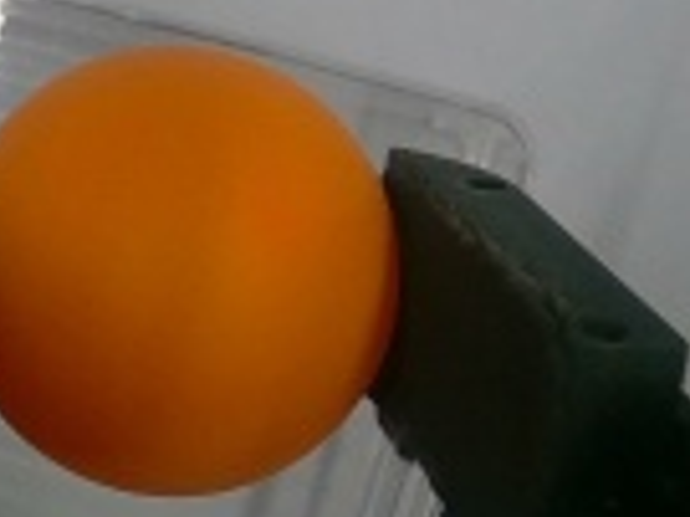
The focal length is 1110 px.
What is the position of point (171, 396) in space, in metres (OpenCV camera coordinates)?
(-0.012, 0.010, 0.078)

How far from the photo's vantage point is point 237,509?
31.1cm

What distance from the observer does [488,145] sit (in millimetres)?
297

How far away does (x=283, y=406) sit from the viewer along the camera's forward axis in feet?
0.267

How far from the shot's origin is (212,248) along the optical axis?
0.078 m

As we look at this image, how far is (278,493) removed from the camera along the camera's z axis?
0.310 metres

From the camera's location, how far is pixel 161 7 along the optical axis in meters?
0.294

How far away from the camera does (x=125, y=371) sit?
0.253ft

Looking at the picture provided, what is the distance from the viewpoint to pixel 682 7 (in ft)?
0.957

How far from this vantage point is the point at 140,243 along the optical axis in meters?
0.077
